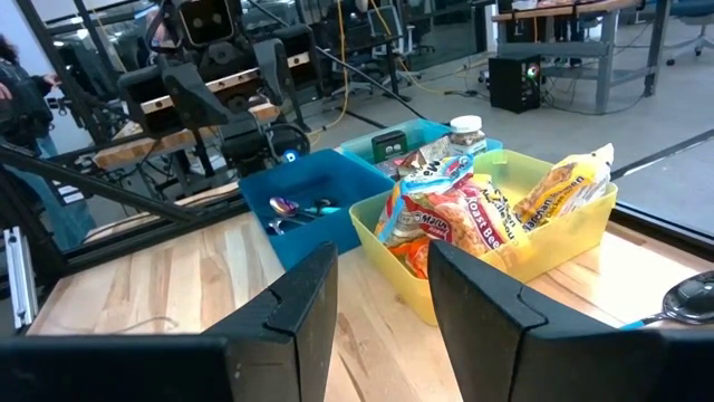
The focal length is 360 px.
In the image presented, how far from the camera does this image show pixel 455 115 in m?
3.550

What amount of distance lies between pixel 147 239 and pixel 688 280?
2.394 feet

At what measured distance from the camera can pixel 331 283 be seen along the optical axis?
0.303ft

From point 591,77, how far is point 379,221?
3.325 metres

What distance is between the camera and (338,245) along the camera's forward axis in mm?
487

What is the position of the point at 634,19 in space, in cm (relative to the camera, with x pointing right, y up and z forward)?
(265.1, 168.8, 340.8)

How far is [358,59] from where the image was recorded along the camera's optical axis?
457.2 centimetres

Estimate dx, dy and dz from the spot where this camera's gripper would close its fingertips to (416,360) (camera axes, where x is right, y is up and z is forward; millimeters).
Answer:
(45, -129, 219)

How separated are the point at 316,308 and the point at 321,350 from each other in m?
0.014

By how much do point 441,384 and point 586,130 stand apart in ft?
9.546

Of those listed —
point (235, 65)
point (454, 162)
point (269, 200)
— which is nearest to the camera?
point (235, 65)

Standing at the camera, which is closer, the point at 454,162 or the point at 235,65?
the point at 235,65

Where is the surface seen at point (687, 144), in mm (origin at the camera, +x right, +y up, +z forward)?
(2005, 319, 2164)

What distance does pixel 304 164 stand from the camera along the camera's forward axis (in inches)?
27.16

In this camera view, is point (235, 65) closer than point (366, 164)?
Yes

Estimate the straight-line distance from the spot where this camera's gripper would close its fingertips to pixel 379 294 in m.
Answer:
0.318

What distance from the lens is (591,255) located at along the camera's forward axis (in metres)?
0.395

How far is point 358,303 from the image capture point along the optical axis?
40.8 centimetres

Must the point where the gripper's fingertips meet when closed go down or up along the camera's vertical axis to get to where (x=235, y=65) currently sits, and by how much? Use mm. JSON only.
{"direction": "up", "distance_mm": 149}

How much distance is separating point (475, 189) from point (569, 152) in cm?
241.6

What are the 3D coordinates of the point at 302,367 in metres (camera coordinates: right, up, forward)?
(-0.009, -0.030, 0.064)

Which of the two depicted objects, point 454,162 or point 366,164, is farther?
point 366,164

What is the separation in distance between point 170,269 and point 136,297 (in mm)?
62

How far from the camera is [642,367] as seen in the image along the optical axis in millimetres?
38

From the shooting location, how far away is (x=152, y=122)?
0.343 meters

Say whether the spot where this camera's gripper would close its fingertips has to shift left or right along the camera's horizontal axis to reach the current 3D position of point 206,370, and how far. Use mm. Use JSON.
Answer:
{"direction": "left", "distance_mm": 25}

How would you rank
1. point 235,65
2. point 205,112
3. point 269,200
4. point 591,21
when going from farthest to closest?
point 591,21 → point 269,200 → point 235,65 → point 205,112
